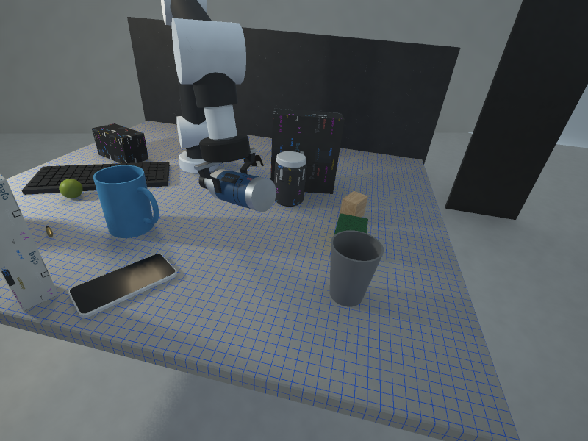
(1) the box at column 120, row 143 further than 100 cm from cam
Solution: Nope
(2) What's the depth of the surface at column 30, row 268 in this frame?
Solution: Approximately 43.0 cm
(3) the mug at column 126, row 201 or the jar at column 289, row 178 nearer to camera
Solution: The mug
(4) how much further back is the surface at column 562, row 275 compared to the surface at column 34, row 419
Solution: Approximately 85.8 cm
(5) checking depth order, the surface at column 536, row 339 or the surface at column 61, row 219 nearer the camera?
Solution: The surface at column 61, row 219
